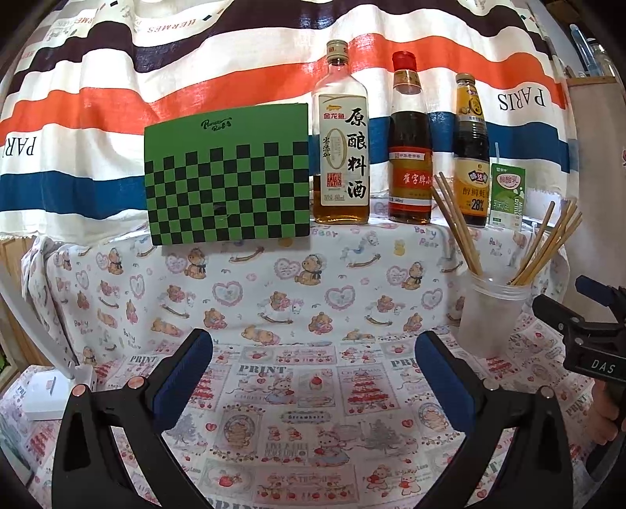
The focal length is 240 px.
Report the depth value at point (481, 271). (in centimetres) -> about 23.3 cm
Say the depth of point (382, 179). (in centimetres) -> about 31.0 cm
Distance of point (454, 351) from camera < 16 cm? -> nope
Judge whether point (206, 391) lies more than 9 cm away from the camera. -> yep
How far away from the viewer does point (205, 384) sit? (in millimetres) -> about 216 mm
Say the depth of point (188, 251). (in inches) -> about 9.7 in
